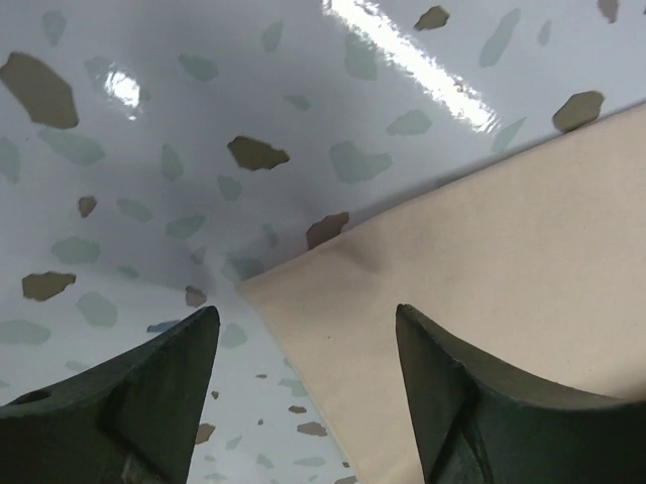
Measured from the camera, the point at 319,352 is 18.7 centimeters away.
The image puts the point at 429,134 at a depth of 13.6 centimeters.
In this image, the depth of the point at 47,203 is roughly 12.6 centimeters.
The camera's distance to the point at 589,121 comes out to 14.3 centimeters.
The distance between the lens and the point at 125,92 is 11.2 centimeters.
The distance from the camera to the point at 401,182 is 14.4 centimeters.
